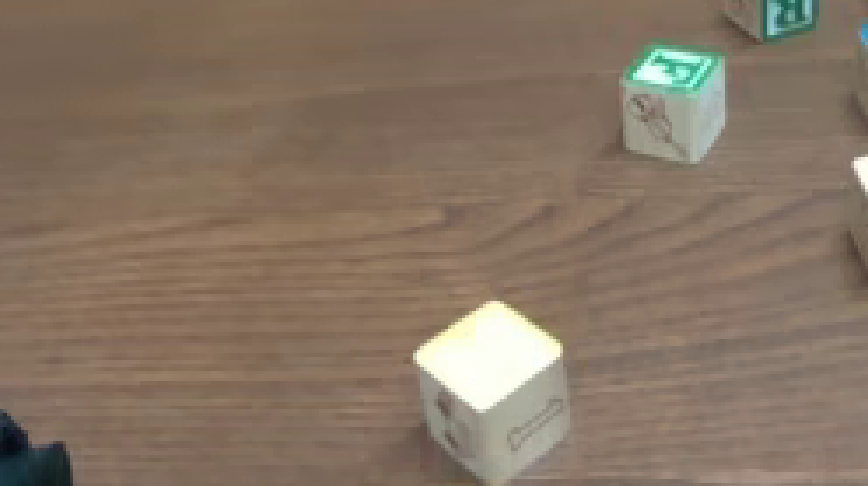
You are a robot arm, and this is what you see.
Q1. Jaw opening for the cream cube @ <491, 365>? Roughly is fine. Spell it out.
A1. Four centimetres.

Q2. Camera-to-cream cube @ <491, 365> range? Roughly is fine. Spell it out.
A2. Thirty centimetres.

